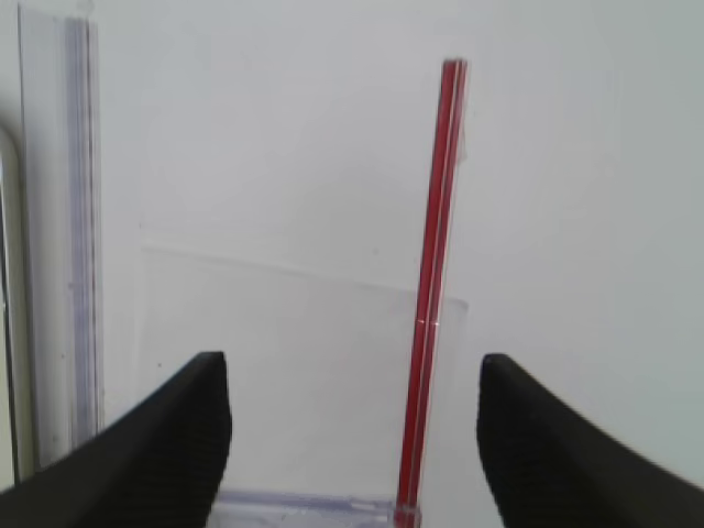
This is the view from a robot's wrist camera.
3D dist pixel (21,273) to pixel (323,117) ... 15.6 cm
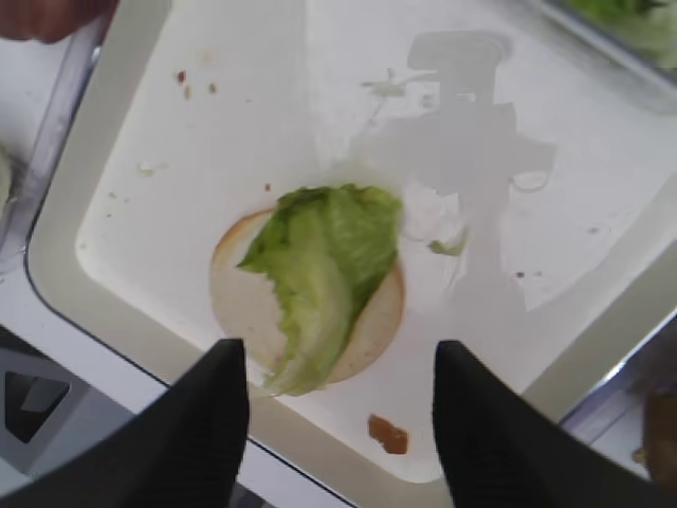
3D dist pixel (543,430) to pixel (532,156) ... 15.7 cm
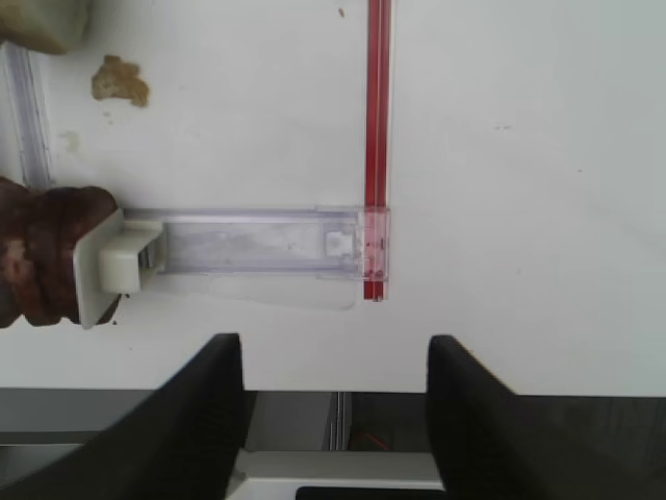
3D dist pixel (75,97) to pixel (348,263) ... 15.1 cm
